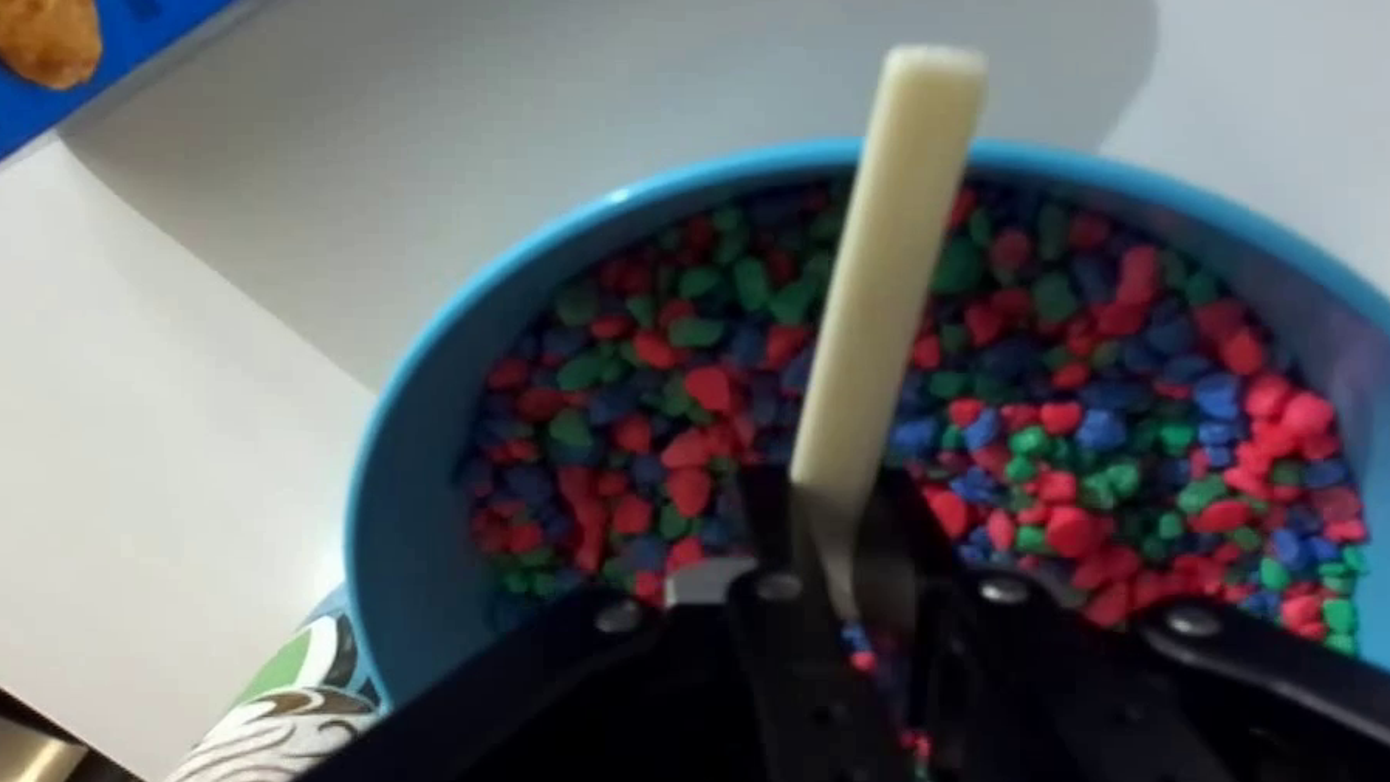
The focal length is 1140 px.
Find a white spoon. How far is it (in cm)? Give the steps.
Location: (883, 298)
Edge pixels: (822, 312), (916, 335)
Apparent size = sqrt((916 - 822)^2 + (335 - 312)^2) = 97 px
Real size: about 1.2 cm
Distance from the camera = focal length * real size / apparent size = 1140 * 1.2 / 97 = 14.1 cm
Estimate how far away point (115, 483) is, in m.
0.288
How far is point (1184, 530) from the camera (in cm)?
18.8
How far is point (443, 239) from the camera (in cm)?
22.7
